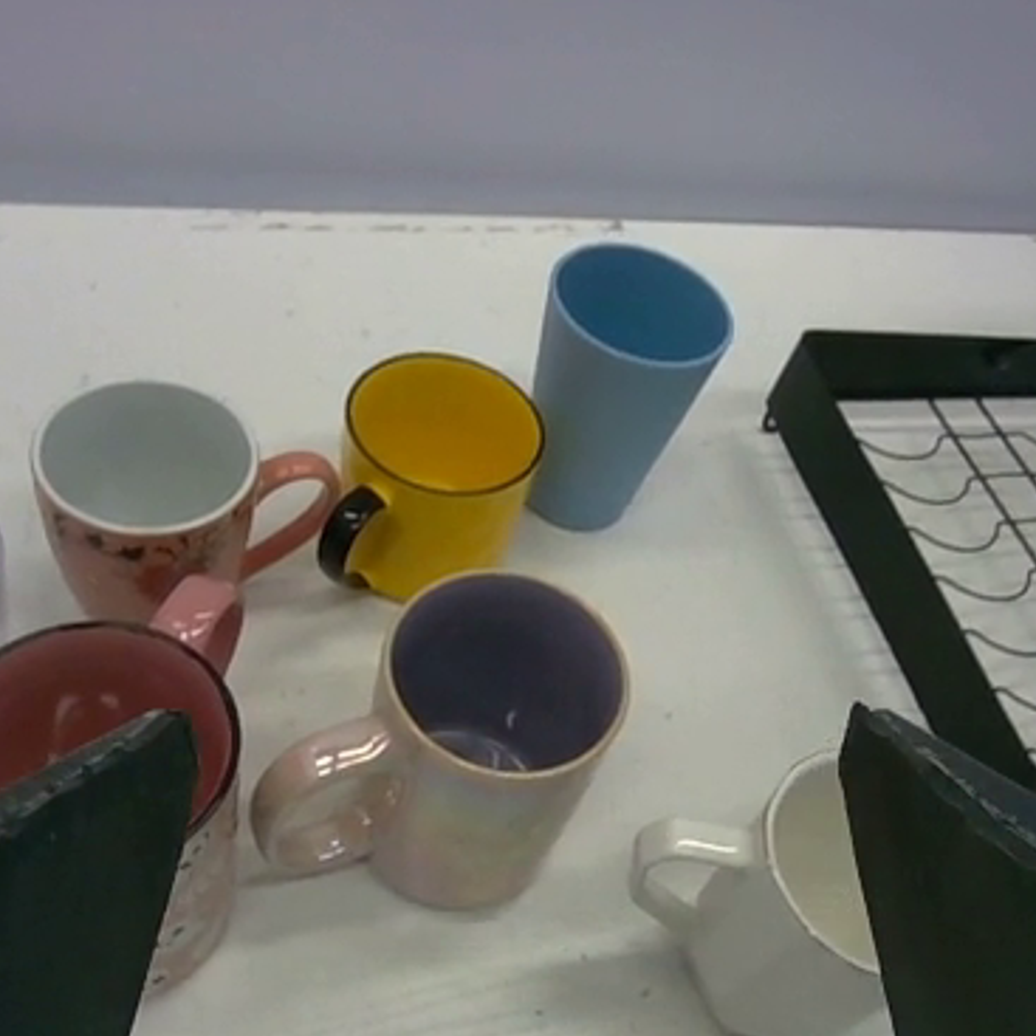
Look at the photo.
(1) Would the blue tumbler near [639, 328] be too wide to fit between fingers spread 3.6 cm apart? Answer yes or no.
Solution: yes
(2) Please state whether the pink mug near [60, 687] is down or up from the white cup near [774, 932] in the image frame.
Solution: up
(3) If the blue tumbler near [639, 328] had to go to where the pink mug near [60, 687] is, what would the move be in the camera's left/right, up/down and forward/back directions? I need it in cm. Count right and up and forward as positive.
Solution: (-19.1, -16.2, -20.9)
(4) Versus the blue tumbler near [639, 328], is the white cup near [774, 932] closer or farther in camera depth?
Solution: closer
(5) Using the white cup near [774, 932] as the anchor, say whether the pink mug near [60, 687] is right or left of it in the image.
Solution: left
